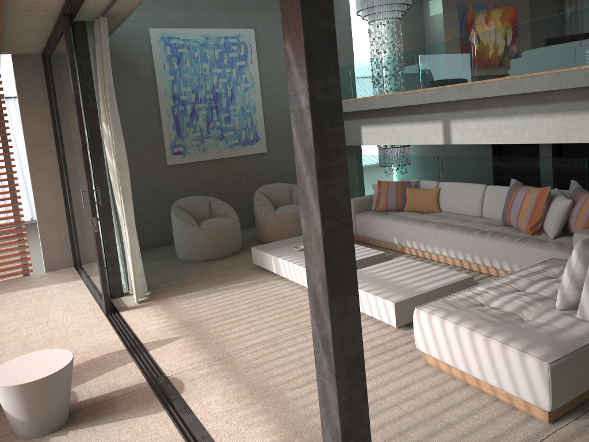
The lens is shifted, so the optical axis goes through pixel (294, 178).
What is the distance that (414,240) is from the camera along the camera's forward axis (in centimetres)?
590

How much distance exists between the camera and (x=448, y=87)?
632cm

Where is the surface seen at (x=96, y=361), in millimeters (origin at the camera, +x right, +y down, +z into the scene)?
(-1586, 1462, 4068)

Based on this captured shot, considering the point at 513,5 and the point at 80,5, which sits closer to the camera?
the point at 80,5

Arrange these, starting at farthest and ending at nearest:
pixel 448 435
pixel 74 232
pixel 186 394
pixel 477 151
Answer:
pixel 477 151 → pixel 74 232 → pixel 186 394 → pixel 448 435

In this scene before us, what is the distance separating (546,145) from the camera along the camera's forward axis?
7.42 metres

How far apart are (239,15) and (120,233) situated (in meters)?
4.33

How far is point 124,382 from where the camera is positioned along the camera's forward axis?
3.67 metres

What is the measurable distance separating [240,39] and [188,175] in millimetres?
2362

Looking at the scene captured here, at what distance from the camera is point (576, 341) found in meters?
2.79

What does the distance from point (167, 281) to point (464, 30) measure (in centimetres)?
763

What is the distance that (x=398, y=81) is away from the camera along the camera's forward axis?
7368 millimetres

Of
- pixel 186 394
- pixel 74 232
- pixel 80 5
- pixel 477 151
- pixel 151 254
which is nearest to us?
pixel 186 394

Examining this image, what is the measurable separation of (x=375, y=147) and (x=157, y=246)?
15.1 ft

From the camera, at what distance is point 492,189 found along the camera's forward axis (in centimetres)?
582

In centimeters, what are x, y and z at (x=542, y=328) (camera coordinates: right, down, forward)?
(144, 87, 296)

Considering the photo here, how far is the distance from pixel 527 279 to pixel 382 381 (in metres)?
1.34

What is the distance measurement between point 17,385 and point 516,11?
11.2 meters

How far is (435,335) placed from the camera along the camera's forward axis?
3.28 metres

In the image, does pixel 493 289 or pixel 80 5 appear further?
pixel 80 5

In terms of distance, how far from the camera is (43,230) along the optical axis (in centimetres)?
699

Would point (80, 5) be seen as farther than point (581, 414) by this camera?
Yes

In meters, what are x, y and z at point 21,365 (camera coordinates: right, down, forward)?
(-1.72, 1.18, 3.20)
